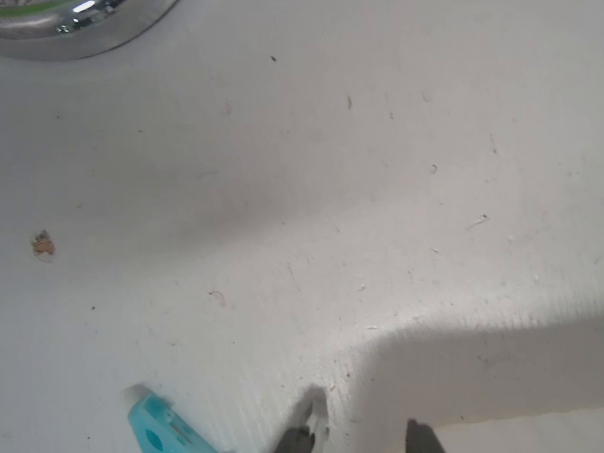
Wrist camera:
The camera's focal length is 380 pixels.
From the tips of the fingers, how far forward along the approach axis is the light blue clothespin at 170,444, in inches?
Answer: 1.9 inches
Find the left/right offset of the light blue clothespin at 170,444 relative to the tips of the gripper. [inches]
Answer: 2.9 inches to the left
